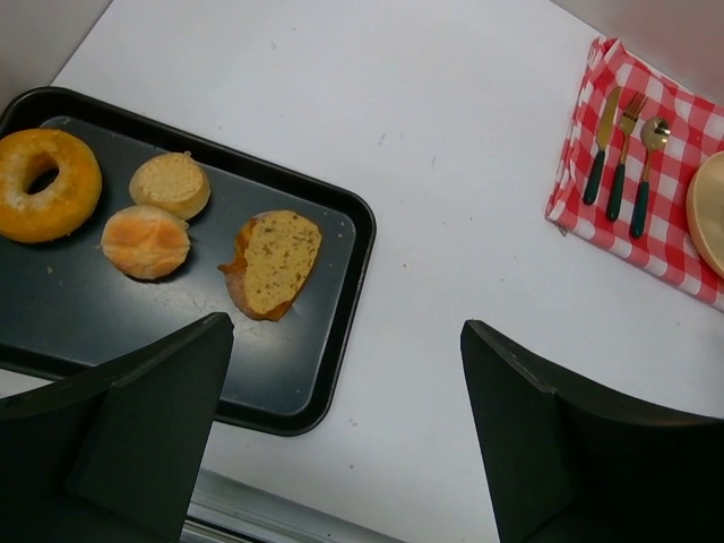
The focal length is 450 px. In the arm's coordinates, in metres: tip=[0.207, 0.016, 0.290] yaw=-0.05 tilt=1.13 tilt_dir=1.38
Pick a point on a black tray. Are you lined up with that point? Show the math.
Black tray: pixel (74, 313)
Where the gripper would land if it went straight down: (270, 357)
Gap right in the picture ≈ -0.168 m
Gap up in the picture ≈ 0.033 m
Picture right, in the arm's axes = (cos(yaw), sin(yaw)) = (cos(-0.05), sin(-0.05)) = (0.999, -0.050)
Picture up, in the arm's axes = (-sin(yaw), cos(yaw)) = (0.050, 0.999)
Move = gap right · picture right + gap up · picture up = -0.168 · (0.999, -0.050) + 0.033 · (0.050, 0.999) = (-0.166, 0.041) m
Target = tip + move = (0.207, 0.016) + (-0.166, 0.041) = (0.041, 0.057) m
Length of the move = √((-0.166)² + 0.041²) = 0.171 m
Lined up (within 0.02 m)? 0.171 ≥ 0.02, so no
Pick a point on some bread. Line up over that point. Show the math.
Bread: pixel (277, 246)
Where the gripper would land if it went straight down: (270, 357)
Gap right in the picture ≈ 0.000 m
Gap up in the picture ≈ 0.100 m
Picture right, in the arm's axes = (cos(yaw), sin(yaw)) = (cos(-0.05), sin(-0.05)) = (0.999, -0.050)
Picture up, in the arm's axes = (-sin(yaw), cos(yaw)) = (0.050, 0.999)
Move = gap right · picture right + gap up · picture up = 0.000 · (0.999, -0.050) + 0.100 · (0.050, 0.999) = (0.005, 0.100) m
Target = tip + move = (0.207, 0.016) + (0.005, 0.100) = (0.212, 0.116) m
Length of the move = √(0.005² + 0.100²) = 0.100 m
Lined up to begin with (within 0.02 m)? 0.100 ≥ 0.02, so no
